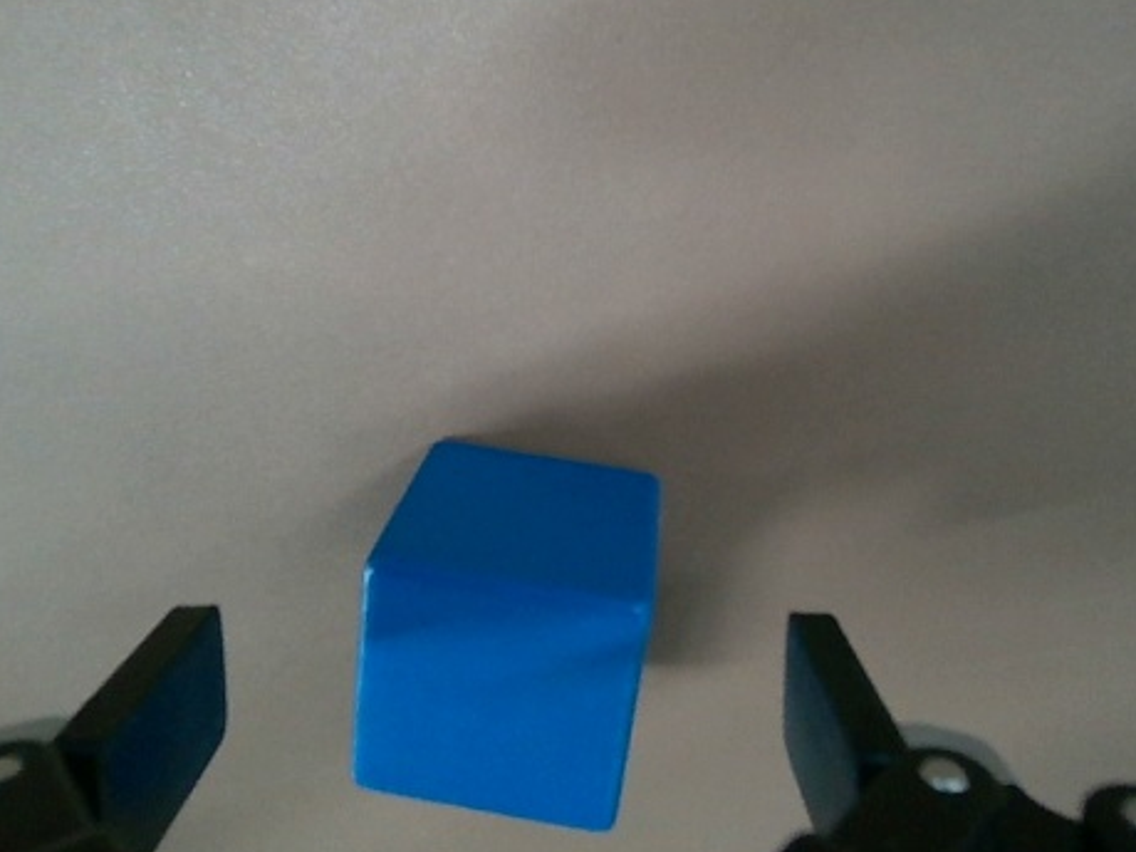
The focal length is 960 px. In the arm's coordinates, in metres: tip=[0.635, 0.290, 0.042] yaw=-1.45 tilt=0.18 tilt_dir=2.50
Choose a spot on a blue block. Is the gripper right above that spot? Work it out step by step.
Blue block: pixel (508, 630)
Spot straight below the gripper: (514, 637)
Offset right in the image ≈ -0.001 m
Offset up in the image ≈ 0.004 m
Image right, in the arm's axes = (cos(yaw), sin(yaw)) = (cos(-1.45), sin(-1.45)) = (0.121, -0.993)
Image up, in the arm's axes = (-sin(yaw), cos(yaw)) = (0.993, 0.121)
Move = offset right * image right + offset up * image up = -0.001 * (0.121, -0.993) + 0.004 * (0.993, 0.121) = (0.004, 0.001) m
New position = tip + move = (0.635, 0.290) + (0.004, 0.001) = (0.639, 0.291) m
Distance to move = sqrt(0.004^2 + 0.001^2) = 0.004 m
Lined up (within 0.02 m)? 0.004 < 0.02, so yes
